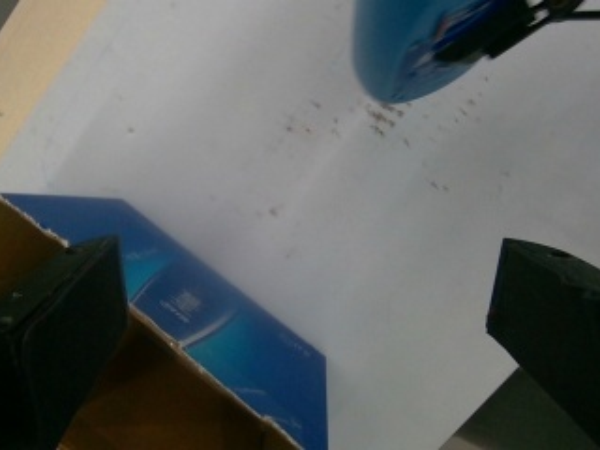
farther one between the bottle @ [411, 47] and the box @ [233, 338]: The box.
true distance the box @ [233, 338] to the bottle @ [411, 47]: 8.2 inches.
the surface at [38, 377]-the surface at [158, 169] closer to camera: The surface at [38, 377].
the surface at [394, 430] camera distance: 15.5 inches.
